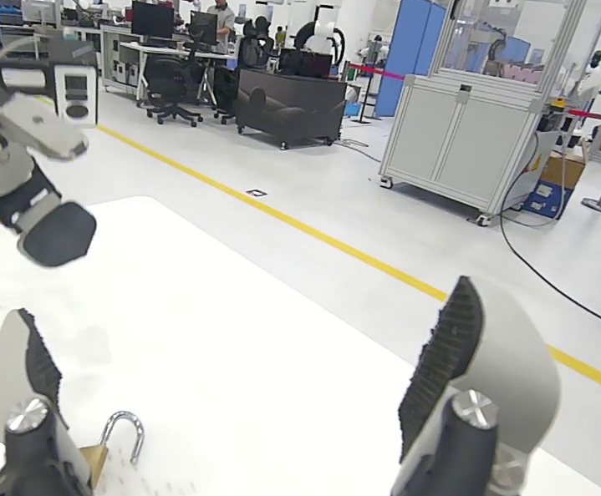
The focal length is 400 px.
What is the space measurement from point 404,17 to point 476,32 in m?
4.415

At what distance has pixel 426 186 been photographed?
337.6 cm

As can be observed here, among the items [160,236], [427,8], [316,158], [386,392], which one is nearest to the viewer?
[386,392]

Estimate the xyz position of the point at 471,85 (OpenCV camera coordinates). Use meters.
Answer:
(1.148, -1.100, 3.007)

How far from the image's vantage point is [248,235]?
2.343 meters

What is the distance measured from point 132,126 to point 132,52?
1184 millimetres

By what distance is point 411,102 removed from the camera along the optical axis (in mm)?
3282

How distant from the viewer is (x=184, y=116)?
4574mm

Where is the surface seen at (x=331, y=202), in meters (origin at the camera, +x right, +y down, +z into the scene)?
(0.225, -0.331, 3.041)

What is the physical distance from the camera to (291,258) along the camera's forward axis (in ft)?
7.126

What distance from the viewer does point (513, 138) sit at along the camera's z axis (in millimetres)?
2892

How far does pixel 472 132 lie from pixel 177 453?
125.17 inches

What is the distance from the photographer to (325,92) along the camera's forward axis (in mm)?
4386

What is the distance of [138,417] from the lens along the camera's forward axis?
1.103ft

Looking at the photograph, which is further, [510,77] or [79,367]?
[510,77]

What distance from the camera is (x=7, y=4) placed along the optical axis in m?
4.730

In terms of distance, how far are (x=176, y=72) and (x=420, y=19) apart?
4.526 m

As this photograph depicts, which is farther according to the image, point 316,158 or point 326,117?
point 326,117

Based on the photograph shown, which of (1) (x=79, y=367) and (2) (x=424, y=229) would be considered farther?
(2) (x=424, y=229)

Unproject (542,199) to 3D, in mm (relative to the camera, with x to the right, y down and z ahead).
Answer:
(1930, -378, 3567)

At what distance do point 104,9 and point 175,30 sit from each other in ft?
4.490

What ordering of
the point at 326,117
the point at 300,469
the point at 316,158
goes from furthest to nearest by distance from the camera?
the point at 326,117 → the point at 316,158 → the point at 300,469

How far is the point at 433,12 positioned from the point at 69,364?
821.0 cm
